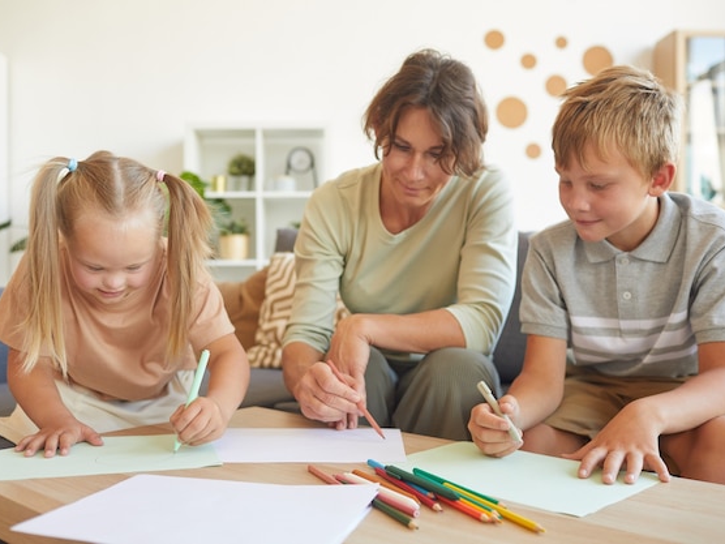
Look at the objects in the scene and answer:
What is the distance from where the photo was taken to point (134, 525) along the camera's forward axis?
67 centimetres

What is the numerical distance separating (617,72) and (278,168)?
9.92 ft

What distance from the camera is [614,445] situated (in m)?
0.91

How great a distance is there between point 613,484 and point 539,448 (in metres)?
0.35

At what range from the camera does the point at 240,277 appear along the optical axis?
13.3 feet

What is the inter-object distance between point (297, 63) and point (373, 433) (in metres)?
3.39

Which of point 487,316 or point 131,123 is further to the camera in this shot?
point 131,123

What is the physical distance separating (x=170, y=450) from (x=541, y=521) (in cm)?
52

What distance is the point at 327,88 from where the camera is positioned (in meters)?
4.17

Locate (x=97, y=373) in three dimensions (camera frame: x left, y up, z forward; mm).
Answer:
(482, -185, 1358)

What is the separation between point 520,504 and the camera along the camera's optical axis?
76cm

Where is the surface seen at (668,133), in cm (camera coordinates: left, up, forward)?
(-48, 22, 118)

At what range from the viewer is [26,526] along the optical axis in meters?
0.64

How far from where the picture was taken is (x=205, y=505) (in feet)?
2.42

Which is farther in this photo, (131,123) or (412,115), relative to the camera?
(131,123)

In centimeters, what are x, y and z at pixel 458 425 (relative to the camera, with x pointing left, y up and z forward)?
(-15, -25, 122)

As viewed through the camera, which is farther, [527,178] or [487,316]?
[527,178]

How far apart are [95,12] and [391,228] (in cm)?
333

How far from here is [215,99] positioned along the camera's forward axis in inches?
164

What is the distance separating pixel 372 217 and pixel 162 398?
551 millimetres

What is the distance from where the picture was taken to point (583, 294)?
4.17ft
